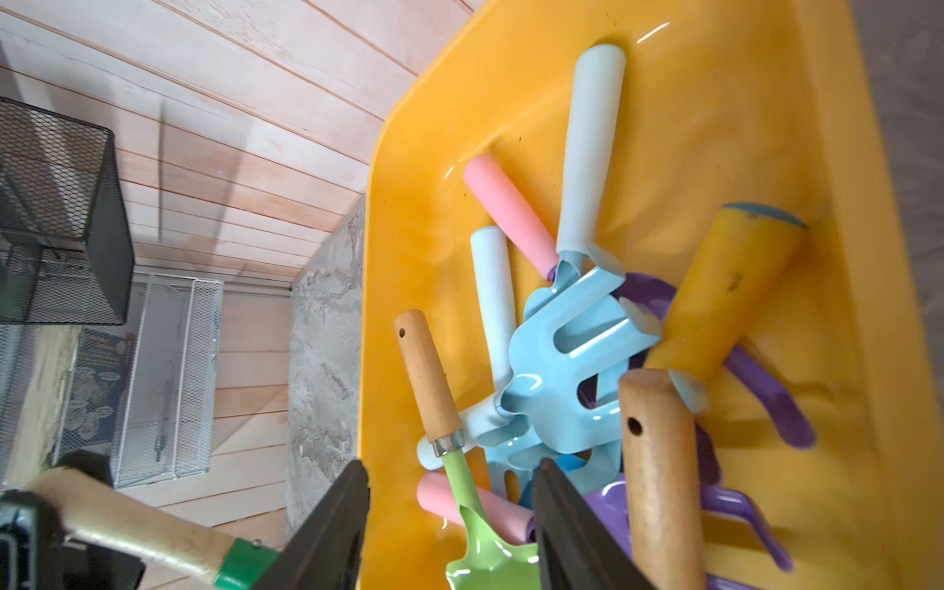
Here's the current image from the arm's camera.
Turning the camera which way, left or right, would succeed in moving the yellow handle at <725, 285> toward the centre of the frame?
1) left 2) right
2)
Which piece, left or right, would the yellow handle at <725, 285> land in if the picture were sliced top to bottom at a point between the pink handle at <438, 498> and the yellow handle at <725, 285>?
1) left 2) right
2)
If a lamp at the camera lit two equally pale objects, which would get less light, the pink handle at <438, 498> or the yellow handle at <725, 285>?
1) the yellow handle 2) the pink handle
2)
